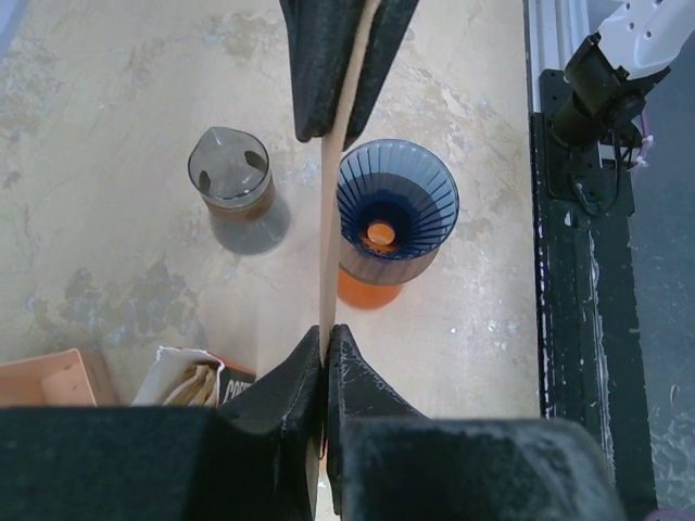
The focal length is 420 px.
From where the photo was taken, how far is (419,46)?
0.60 m

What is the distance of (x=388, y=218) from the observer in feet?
1.23

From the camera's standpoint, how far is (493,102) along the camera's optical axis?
578mm

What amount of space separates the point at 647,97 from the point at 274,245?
1.845ft

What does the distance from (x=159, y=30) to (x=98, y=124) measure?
0.17 metres

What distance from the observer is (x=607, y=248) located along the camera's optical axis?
509mm

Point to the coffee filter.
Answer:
(331, 217)

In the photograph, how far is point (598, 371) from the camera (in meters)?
0.46

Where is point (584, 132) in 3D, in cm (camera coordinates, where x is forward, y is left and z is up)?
(51.4, -28.5, 16.1)

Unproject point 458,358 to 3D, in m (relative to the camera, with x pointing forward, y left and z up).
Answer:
(0.465, -0.116, -0.104)

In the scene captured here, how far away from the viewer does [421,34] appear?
23.92 inches

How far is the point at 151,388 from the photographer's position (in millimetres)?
322

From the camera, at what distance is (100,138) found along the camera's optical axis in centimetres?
52.2

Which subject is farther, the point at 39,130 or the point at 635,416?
the point at 39,130

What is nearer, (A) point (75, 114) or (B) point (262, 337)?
(B) point (262, 337)

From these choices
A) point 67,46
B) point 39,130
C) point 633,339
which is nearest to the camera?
point 633,339

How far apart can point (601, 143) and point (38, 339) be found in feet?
2.34

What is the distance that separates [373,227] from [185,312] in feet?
0.77
